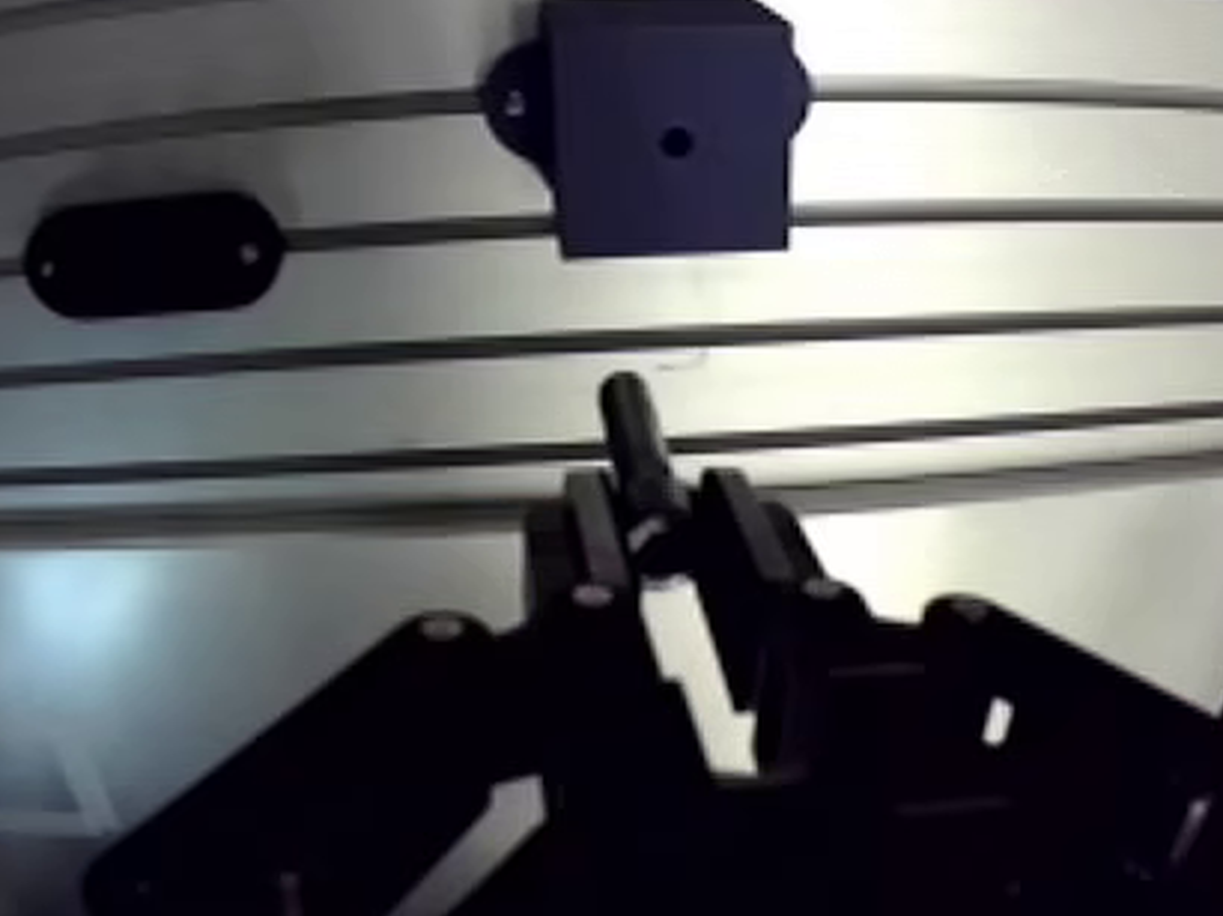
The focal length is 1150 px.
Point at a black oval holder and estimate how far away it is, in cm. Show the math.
Location: (150, 252)
Edges: (150, 194), (159, 313)
Span in the image = sqrt((159 - 150)^2 + (313 - 194)^2) = 119 px
Physical span ≈ 4.6 cm
Depth = focal length * physical span / span in the image = 1150 * 4.6 / 119 = 44.5 cm
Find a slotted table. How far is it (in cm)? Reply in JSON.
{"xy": [1042, 308], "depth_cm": 43.6}
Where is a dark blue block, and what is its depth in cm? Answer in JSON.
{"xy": [666, 123], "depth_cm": 33.7}
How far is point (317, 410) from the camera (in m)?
0.47
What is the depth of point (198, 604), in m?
0.51
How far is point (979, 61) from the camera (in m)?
0.39
